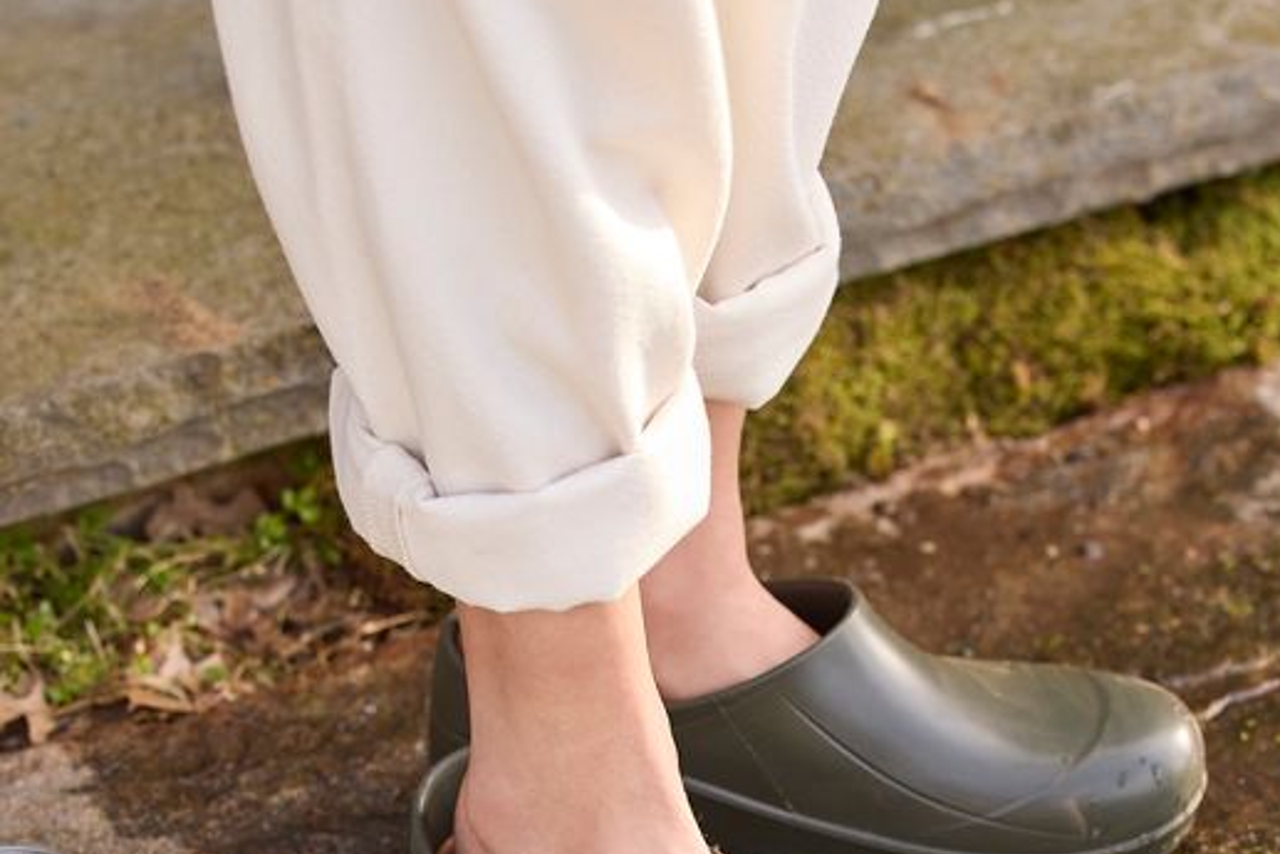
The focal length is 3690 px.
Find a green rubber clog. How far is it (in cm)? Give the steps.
Location: (919, 763)
Endpoints: (436, 704), (1202, 793)
Apparent span = √((1202 − 436)² + (793 − 704)²) = 771 px
True span ≈ 27.6 cm
Distance = focal length × true span ÷ apparent span = 3690 × 27.6 ÷ 771 = 132.1 cm
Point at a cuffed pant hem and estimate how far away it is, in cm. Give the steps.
Location: (533, 523)
Endpoints: (350, 513), (706, 508)
Apparent span = √((706 − 350)² + (513 − 508)²) = 356 px
True span ≈ 10.5 cm
Distance = focal length × true span ÷ apparent span = 3690 × 10.5 ÷ 356 = 108.8 cm
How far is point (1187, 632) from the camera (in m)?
1.497
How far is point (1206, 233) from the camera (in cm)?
171.2
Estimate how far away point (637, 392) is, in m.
1.072
